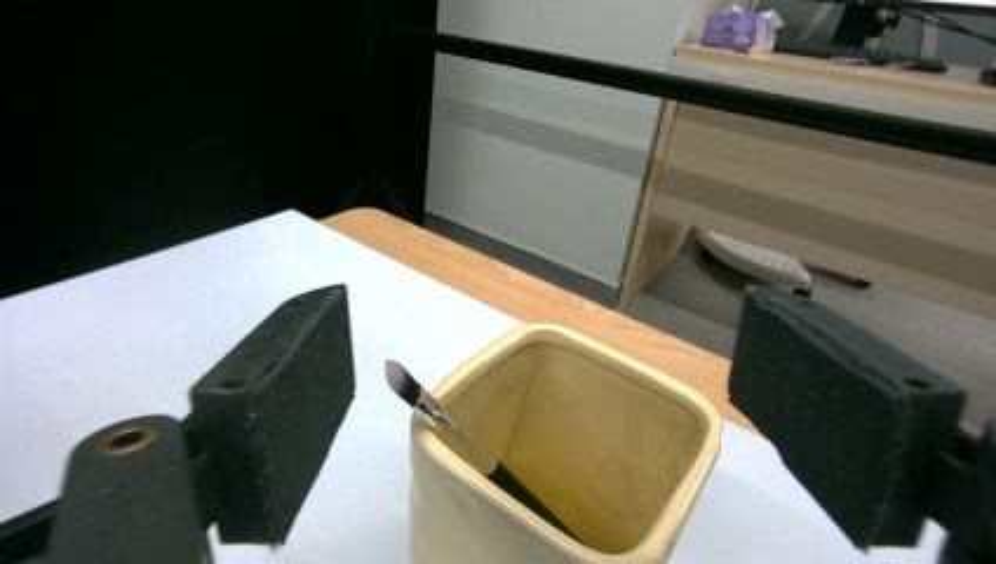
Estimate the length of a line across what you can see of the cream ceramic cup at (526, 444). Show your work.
Real size ≈ 9.2 cm
Edges: (412, 444), (717, 444)
Size in pixels = 717 − 412 = 305 px
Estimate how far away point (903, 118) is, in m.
0.775
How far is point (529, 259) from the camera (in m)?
1.651
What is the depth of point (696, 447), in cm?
16.5
